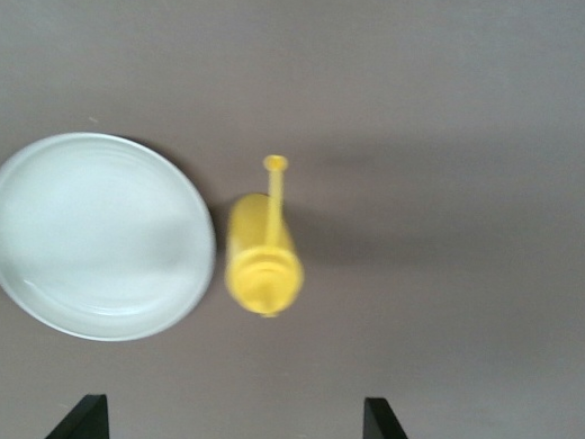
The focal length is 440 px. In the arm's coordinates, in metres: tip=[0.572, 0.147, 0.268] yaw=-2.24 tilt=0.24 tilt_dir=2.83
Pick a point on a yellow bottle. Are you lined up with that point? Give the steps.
Yellow bottle: pixel (264, 274)
Spot straight below the gripper: (233, 267)
Error right in the image ≈ 0.020 m
Error up in the image ≈ 0.004 m
Image right, in the arm's axes = (cos(yaw), sin(yaw)) = (cos(-2.24), sin(-2.24)) = (-0.620, -0.784)
Image up, in the arm's axes = (-sin(yaw), cos(yaw)) = (0.784, -0.620)
Move = error right * image right + error up * image up = 0.020 * (-0.620, -0.784) + 0.004 * (0.784, -0.620) = (-0.009, -0.018) m
New position = tip + move = (0.572, 0.147) + (-0.009, -0.018) = (0.563, 0.129) m
Distance to move = sqrt((-0.009)^2 + (-0.018)^2) = 0.02012 m
Lined up (within 0.02 m)? 0.02012 >= 0.02, so no
